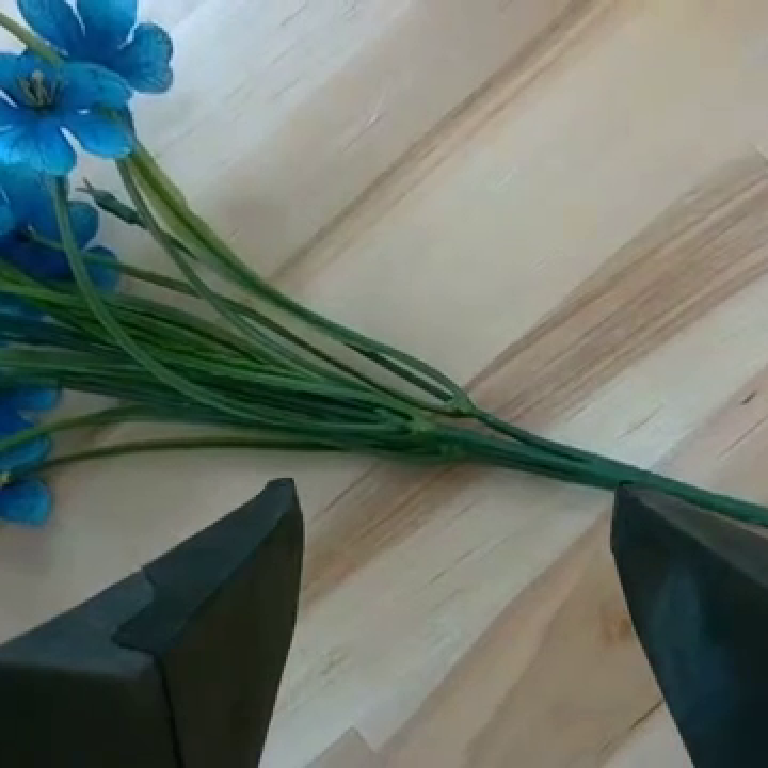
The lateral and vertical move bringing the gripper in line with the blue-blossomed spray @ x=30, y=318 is 10.3 cm left and 1.3 cm up.
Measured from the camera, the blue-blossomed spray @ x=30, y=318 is 17.3 cm away.
